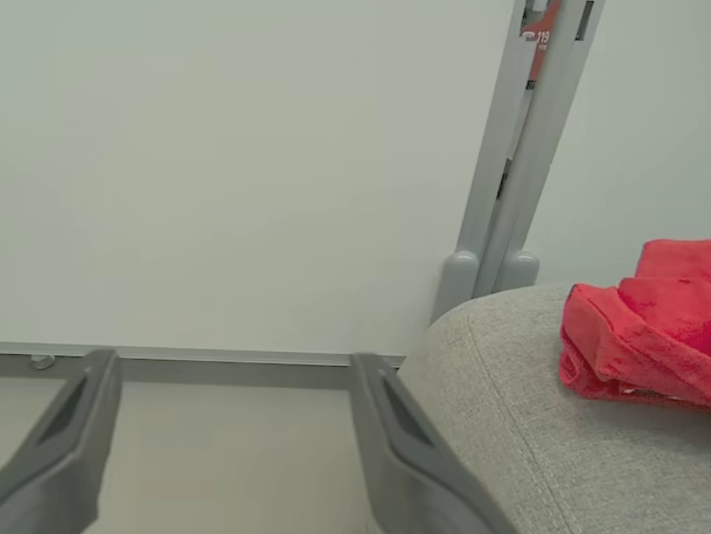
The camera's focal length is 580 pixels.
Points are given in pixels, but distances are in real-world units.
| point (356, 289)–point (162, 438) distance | 316 millimetres |
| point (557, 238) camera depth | 669 millimetres |
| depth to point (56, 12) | 489 millimetres |
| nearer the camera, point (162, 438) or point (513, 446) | point (513, 446) |
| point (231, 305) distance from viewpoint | 667 millimetres |
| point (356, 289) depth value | 680 millimetres |
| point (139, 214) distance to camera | 595 millimetres |
